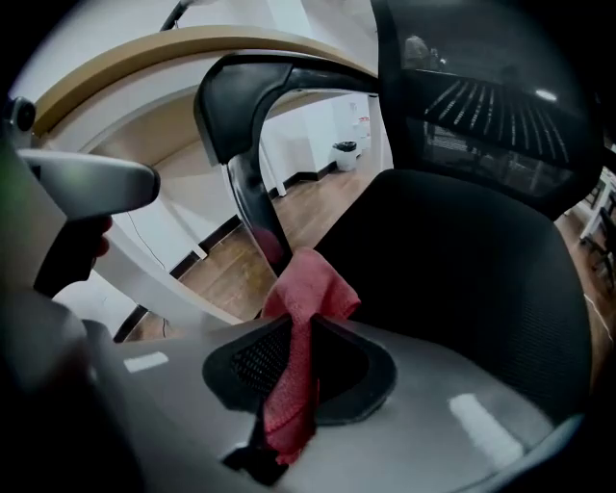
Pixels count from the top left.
The distance from the camera to pixel 319,271 is 12 cm.
From the viewpoint of this photo, pixel 244,296 is 70 cm away.
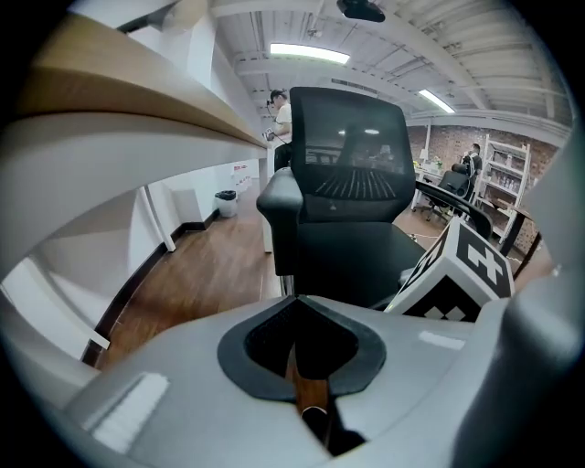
The distance from the camera to pixel 197,225 is 129 cm.
From the viewpoint of this photo, pixel 406,217 is 180 cm away.
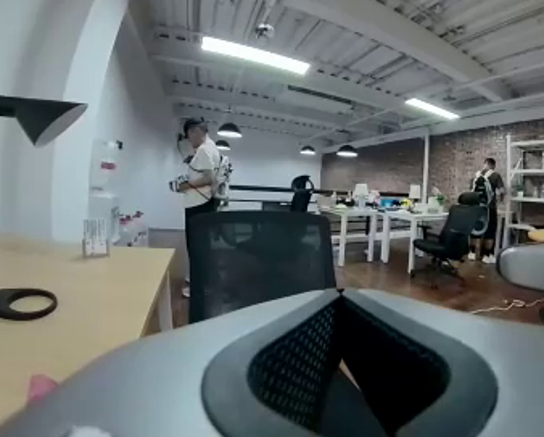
The distance from the camera to pixel 321,260 is 85 cm.
From the viewpoint of this photo, pixel 145,33 is 239 cm away.
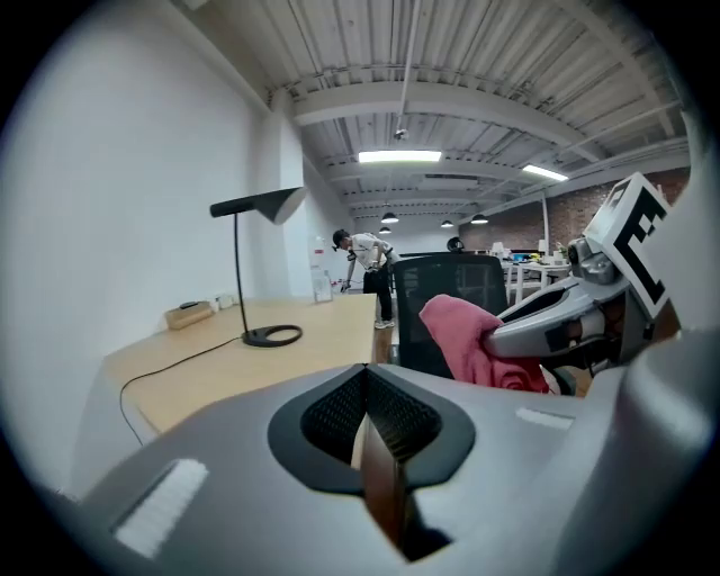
The distance from the camera to pixel 361,176 is 324 cm.
From the viewpoint of this photo, pixel 514,277 is 301 cm away.
